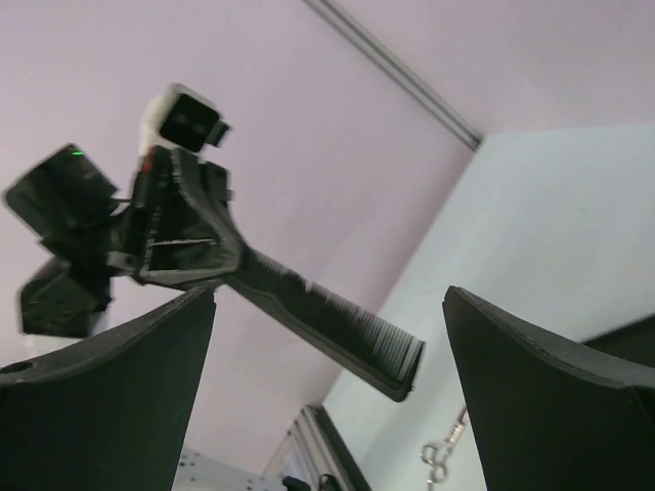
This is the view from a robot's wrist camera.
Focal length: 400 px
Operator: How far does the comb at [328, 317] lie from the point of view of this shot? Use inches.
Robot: 7.7 inches
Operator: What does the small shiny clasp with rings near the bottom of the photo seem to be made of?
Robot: Metal
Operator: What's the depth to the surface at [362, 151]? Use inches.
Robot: 33.4 inches
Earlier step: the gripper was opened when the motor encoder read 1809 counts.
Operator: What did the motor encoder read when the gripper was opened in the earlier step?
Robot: 1809 counts
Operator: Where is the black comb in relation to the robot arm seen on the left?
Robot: The black comb is held in the gripper of the robot arm on the left.
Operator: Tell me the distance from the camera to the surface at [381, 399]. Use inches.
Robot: 29.4 inches
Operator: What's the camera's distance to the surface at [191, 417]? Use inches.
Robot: 33.4 inches
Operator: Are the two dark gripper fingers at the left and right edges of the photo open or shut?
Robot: Open
